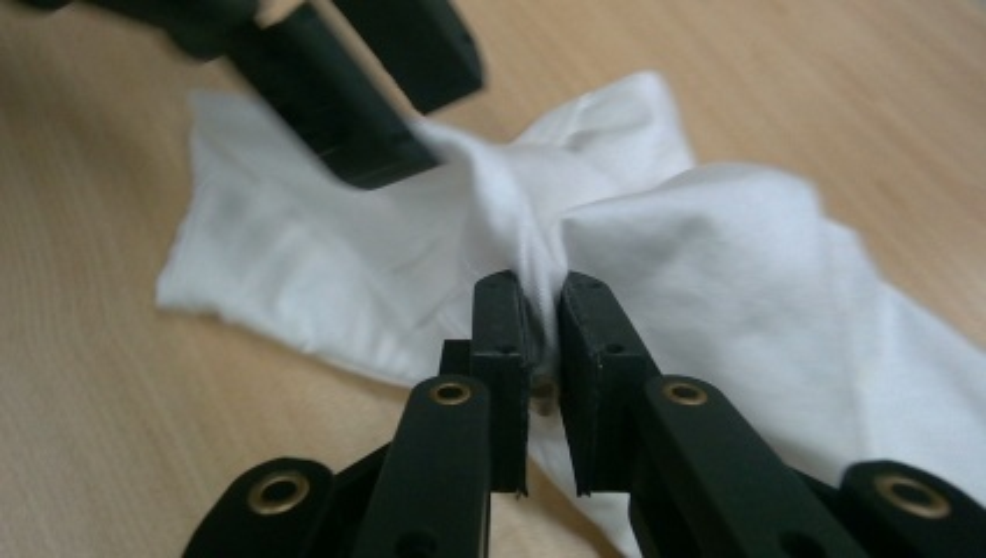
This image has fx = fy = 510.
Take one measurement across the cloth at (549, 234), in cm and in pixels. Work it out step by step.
True size ≈ 29.5 cm
Opposite edges: (190, 152), (950, 326)
Apparent size = √((950 − 190)² + (326 − 152)²) = 780 px
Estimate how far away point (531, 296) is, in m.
0.09
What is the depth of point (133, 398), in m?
0.13
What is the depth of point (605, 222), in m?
0.10
